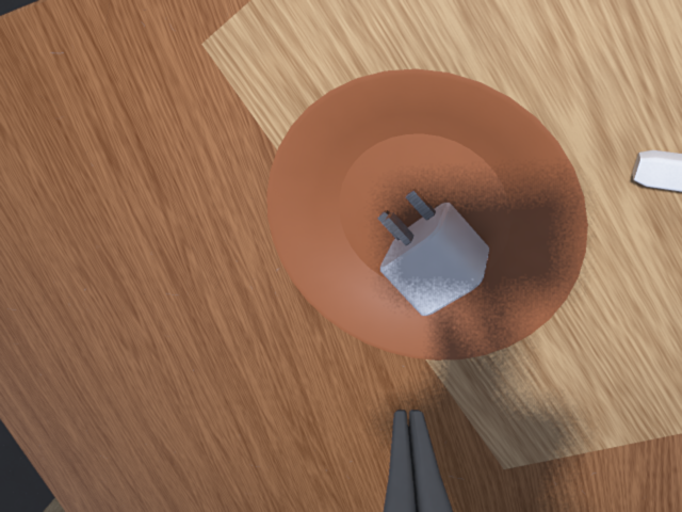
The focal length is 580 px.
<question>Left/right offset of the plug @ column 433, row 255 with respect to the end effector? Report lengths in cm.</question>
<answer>3 cm right</answer>
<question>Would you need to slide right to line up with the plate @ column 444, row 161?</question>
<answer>yep</answer>
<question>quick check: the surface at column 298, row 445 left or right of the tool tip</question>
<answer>left</answer>
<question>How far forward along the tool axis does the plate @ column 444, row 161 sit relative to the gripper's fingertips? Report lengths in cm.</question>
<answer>22 cm</answer>
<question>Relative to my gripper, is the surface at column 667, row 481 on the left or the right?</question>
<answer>right</answer>
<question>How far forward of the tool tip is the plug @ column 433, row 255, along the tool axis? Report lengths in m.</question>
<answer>0.18 m</answer>
